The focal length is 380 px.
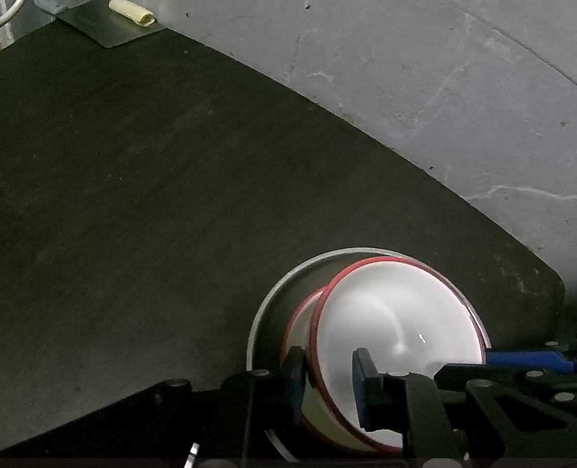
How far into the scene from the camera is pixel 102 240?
0.232 meters

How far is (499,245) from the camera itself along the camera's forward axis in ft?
0.902

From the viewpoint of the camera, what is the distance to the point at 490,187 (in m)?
0.278

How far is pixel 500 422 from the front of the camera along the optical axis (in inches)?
2.46

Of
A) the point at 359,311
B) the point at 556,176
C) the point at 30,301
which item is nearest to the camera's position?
the point at 359,311

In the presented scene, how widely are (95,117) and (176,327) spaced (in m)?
0.207

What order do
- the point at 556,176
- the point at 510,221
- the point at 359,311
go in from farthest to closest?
the point at 510,221 → the point at 556,176 → the point at 359,311

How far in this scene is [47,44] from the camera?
0.361m

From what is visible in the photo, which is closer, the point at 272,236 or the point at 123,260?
the point at 123,260

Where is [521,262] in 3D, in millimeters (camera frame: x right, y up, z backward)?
(187, -21, -269)

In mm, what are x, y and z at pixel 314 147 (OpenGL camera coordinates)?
(20, 70, -304)

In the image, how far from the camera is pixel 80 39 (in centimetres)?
36.9

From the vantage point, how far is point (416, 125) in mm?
291

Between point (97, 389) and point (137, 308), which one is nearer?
point (97, 389)

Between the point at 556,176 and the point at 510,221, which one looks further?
the point at 510,221

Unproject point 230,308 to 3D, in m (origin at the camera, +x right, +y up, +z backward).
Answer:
(-0.034, -0.043, -0.219)

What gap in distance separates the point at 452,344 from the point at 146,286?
0.566ft

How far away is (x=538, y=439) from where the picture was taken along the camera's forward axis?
0.179ft

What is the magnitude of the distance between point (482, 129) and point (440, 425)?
24.9 centimetres

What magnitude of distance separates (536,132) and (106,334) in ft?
1.015

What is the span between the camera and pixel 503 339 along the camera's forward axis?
0.226 metres

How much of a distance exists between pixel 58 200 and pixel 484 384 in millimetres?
279

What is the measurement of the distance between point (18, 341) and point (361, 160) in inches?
11.08
